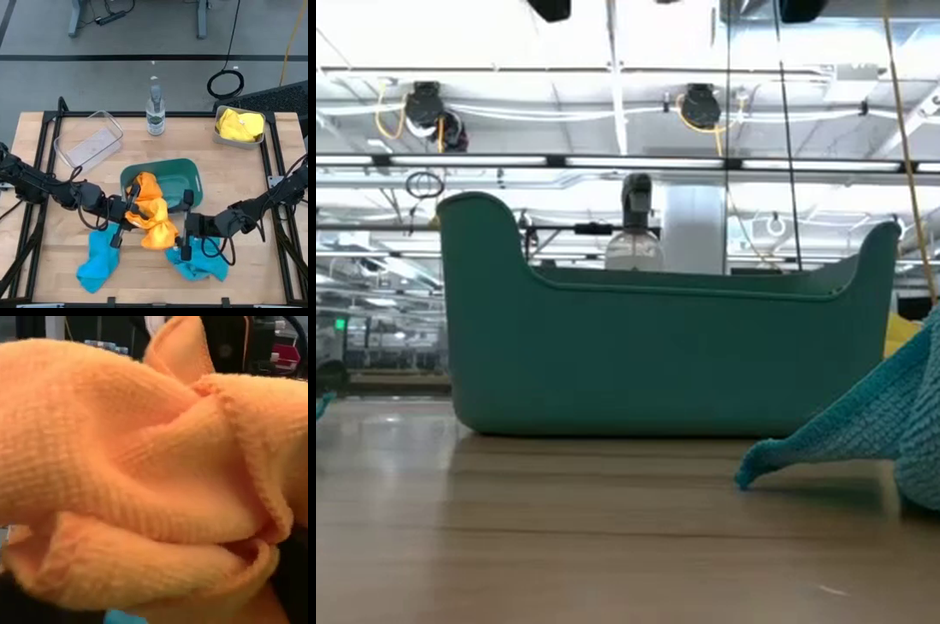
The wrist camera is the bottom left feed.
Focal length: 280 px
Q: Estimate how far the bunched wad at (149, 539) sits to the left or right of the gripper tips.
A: 1.4 cm left
